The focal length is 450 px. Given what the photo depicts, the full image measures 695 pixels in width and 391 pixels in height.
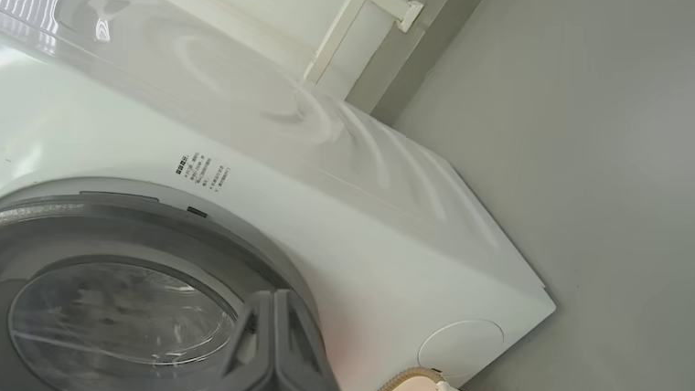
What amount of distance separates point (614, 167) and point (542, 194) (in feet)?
0.349

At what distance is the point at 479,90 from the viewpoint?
1055 mm

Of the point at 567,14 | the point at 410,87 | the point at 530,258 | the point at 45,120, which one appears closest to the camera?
the point at 45,120

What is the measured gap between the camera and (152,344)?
523 mm

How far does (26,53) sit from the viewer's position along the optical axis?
35.8 cm

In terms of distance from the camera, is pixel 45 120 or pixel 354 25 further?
pixel 354 25

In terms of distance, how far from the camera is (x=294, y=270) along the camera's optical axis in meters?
0.475

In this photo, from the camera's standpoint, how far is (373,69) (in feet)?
4.530

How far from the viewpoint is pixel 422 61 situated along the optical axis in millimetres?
1258

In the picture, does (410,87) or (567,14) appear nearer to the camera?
(567,14)

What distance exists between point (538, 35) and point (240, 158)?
29.26 inches

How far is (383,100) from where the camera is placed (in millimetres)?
1287

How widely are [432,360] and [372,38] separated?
1036 millimetres

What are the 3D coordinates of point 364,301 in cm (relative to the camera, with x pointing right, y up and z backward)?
(2.0, -12.2, -51.8)

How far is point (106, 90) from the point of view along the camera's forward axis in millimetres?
382

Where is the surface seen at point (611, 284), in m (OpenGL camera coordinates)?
(0.312, -0.110, -0.589)

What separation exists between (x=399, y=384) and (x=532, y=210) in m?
0.358

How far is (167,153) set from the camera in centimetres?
41.1

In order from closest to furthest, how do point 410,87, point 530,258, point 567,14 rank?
1. point 530,258
2. point 567,14
3. point 410,87

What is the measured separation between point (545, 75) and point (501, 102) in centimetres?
9.3

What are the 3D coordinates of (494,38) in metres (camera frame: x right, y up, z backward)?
(0.304, 0.328, -1.098)

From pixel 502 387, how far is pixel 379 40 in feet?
3.416
